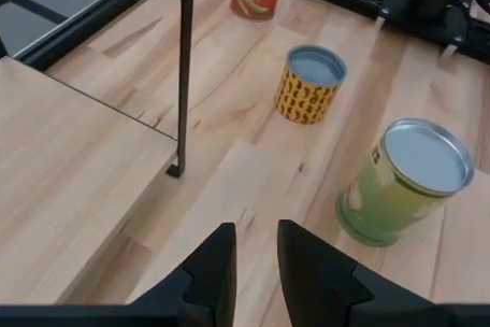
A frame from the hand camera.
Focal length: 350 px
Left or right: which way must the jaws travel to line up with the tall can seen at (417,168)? right
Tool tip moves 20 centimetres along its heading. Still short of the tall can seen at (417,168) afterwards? no
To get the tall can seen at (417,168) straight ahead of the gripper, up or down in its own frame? down
